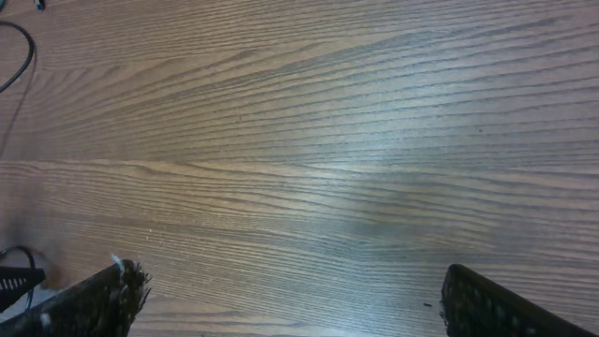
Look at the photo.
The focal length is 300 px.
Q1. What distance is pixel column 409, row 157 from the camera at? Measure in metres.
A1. It's about 0.279 metres away.

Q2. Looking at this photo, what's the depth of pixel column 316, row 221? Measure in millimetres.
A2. Around 308 millimetres.

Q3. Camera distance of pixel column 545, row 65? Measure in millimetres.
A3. It's 245 millimetres away.

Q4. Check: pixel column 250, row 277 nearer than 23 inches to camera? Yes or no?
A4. yes

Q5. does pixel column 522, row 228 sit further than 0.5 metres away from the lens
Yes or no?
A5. no

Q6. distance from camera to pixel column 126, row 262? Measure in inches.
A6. Close to 15.2 inches.

